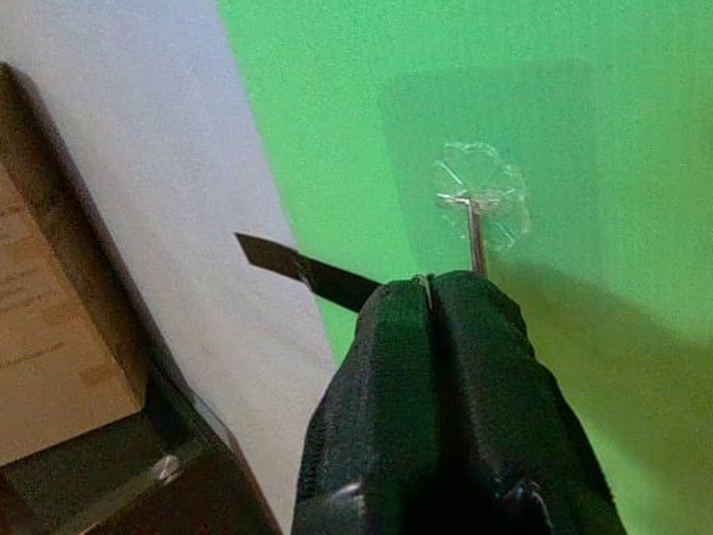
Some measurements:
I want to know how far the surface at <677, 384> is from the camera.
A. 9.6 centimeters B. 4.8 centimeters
A
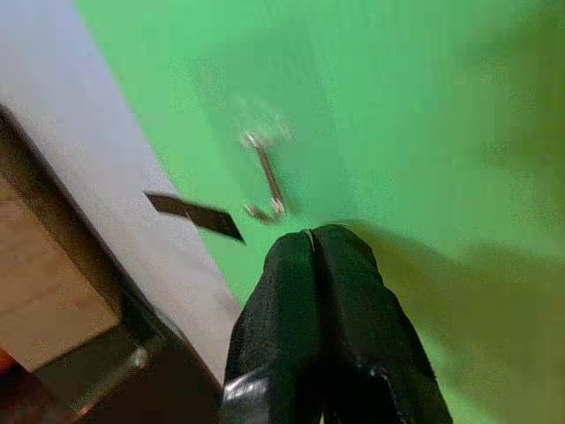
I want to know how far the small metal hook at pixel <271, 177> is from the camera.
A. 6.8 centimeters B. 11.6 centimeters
B
